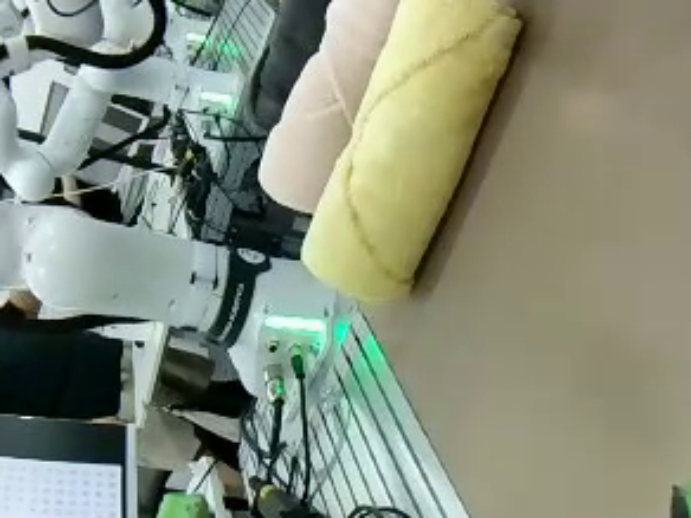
* **the spot at <178, 199> observed depth:** 255 centimeters
* **the spot at <578, 185> z-depth:** 43 centimeters
* **the spot at <150, 93> distance from lens:** 212 centimeters
* **how much farther the spot at <405, 509> is than the spot at <606, 360>:** 44 centimeters
* **Distance (the spot at <178, 199>, the spot at <315, 334>):** 158 centimeters
* **foreground pick, the spot at <315, 334> vs the spot at <514, 386>:** The spot at <514, 386>
